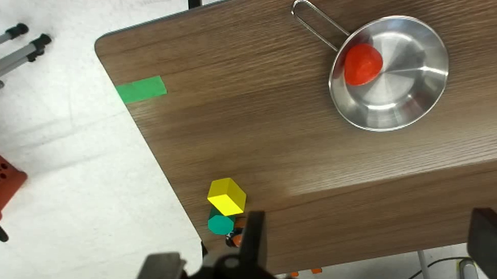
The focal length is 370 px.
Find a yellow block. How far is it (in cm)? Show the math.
Pixel: (226, 196)
Endpoints: (212, 181), (242, 212)
Size in the image = √((242 − 212)² + (212 − 181)²) = 43 px
True size ≈ 6.2 cm
Distance from the camera = focal length × true size ÷ size in the image = 370 × 6.2 ÷ 43 = 53.3 cm
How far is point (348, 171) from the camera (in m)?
0.529
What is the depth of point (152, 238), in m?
1.536
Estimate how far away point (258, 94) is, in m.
0.463
